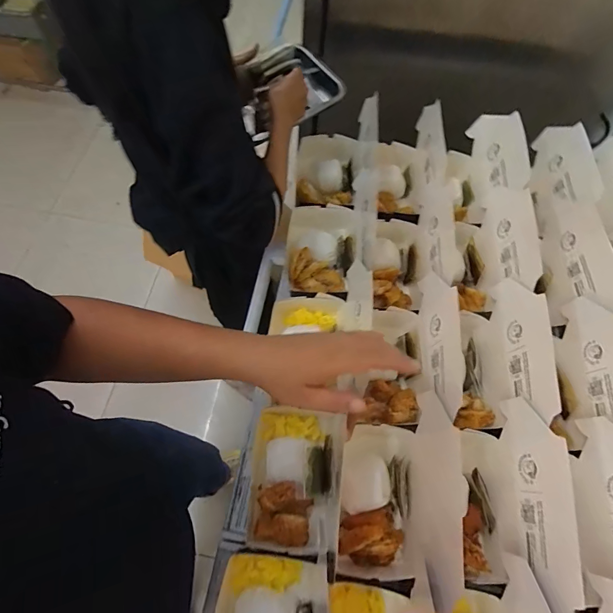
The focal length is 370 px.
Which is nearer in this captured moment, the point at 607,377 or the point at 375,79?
the point at 607,377

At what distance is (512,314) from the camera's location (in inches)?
23.36

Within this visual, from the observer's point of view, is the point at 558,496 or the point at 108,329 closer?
the point at 108,329

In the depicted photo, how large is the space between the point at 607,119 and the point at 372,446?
94.0cm

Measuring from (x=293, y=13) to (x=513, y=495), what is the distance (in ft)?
4.22

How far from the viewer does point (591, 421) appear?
1.777ft

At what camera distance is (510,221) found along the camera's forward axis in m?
0.64

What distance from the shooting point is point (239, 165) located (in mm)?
458

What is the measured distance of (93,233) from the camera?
1.73 metres

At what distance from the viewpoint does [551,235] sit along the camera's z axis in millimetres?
692

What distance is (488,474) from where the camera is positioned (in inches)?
21.56

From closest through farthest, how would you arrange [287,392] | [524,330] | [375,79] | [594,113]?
1. [287,392]
2. [524,330]
3. [594,113]
4. [375,79]

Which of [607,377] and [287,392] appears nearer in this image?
[287,392]

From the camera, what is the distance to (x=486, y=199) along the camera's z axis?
728 mm

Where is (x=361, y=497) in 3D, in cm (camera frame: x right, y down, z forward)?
(8.0, 27.6, 53.6)

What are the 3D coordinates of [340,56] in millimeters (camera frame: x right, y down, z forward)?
(93, -676, 1002)

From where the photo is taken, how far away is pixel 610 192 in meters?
0.75

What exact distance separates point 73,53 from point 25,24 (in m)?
1.85

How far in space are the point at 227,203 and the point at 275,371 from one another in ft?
0.75

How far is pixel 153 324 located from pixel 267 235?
203 millimetres

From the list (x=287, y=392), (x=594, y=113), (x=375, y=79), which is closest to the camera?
(x=287, y=392)

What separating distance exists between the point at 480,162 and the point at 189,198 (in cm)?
61.8

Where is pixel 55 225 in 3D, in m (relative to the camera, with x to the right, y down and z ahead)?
(-1.159, -0.374, 1.708)
